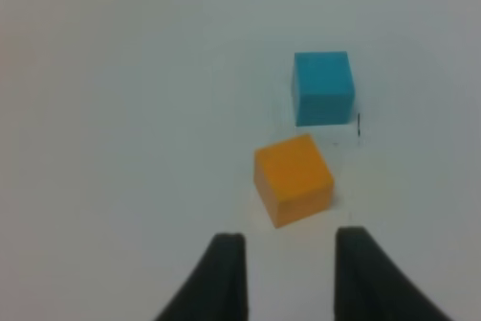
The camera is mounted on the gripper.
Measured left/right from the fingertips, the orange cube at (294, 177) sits 1.7 cm to the right.
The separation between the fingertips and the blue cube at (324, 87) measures 30.1 cm.
